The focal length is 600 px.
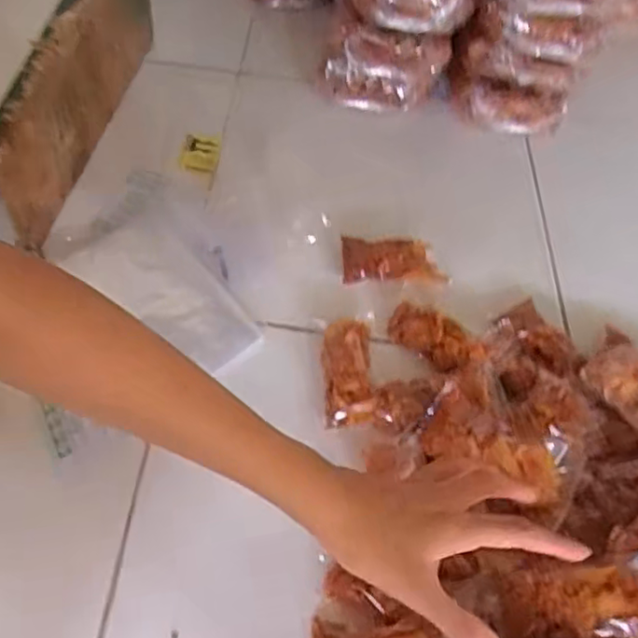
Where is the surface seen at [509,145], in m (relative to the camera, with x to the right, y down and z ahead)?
(0.248, -0.231, 0.793)

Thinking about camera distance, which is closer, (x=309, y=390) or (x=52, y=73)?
(x=52, y=73)

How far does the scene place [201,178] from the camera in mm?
698

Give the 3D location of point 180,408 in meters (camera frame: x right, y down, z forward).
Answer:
(-0.071, 0.043, 0.307)

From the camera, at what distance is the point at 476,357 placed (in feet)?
1.96

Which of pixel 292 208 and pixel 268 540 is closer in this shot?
pixel 268 540

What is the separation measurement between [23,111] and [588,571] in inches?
23.14

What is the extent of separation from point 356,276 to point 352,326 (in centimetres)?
7.1

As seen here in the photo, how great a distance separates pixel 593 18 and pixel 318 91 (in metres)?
0.34

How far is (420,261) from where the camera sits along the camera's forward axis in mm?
658

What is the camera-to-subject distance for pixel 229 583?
0.52 meters

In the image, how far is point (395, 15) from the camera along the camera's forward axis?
0.68 meters

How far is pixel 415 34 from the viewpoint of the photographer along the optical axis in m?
0.70

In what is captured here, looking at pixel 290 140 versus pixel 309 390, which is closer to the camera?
pixel 309 390

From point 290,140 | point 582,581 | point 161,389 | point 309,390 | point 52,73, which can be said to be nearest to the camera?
point 161,389

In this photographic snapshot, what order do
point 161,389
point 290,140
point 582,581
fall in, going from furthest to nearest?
point 290,140 > point 582,581 > point 161,389

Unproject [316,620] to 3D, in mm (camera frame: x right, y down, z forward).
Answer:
(-6, 221, 497)

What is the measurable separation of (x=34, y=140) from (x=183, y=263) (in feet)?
0.64

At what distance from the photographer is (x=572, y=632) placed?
0.47m

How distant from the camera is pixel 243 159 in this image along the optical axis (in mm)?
718

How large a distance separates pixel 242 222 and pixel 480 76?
0.37m

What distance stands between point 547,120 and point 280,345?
0.47 m

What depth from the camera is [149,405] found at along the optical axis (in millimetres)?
299
